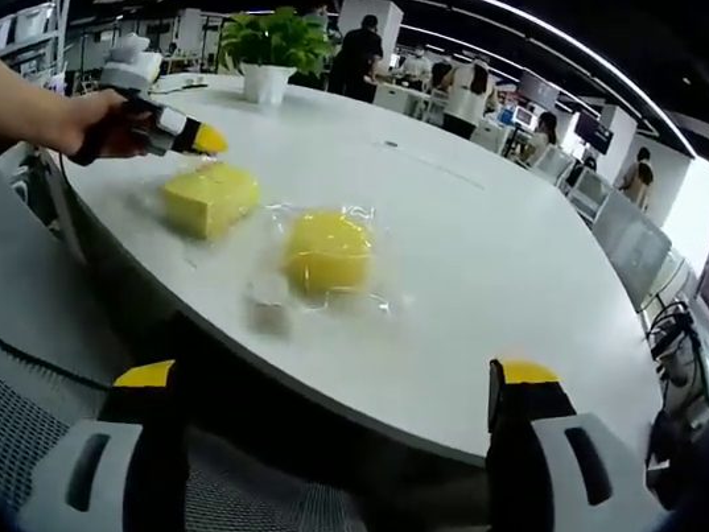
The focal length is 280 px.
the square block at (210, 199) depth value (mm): 231
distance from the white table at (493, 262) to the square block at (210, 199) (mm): 348
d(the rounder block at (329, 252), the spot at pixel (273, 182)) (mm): 197
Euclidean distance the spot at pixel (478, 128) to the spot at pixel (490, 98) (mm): 476
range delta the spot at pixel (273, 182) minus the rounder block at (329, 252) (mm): 140
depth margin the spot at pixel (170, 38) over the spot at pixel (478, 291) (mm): 2925
